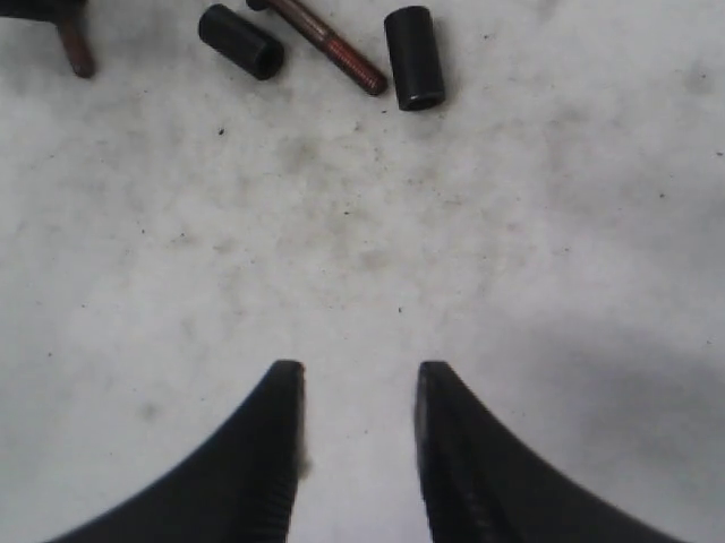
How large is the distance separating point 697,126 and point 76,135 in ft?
0.89

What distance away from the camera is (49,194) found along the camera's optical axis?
286 millimetres

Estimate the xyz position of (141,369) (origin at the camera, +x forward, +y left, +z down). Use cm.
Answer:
(26.4, 10.5, 5.8)

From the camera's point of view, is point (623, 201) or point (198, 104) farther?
point (198, 104)

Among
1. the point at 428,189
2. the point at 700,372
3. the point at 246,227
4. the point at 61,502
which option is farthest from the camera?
the point at 61,502

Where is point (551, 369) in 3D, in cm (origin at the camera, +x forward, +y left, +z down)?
(19.8, -6.6, 4.4)

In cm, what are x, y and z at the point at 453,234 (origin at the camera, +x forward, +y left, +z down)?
(21.1, -3.4, -0.5)

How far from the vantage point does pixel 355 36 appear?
227 millimetres

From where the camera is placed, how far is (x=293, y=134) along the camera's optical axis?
236 mm

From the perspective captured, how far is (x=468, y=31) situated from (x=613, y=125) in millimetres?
63

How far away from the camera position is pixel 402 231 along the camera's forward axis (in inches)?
8.61

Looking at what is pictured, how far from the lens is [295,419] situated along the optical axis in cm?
10.2

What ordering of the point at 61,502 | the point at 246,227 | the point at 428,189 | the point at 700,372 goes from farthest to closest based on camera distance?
the point at 61,502, the point at 246,227, the point at 428,189, the point at 700,372

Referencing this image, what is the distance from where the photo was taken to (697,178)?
7.19 inches

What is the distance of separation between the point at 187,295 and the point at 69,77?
0.13 metres

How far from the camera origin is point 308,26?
0.22 meters

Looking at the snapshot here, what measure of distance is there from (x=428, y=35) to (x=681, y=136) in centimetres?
9.2

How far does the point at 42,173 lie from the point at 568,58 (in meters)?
0.26

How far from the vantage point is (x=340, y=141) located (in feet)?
0.75

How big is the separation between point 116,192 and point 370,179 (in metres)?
0.13

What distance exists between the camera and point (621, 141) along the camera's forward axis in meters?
0.19

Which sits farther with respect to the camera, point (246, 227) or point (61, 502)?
point (61, 502)

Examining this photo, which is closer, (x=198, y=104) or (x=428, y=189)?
(x=428, y=189)
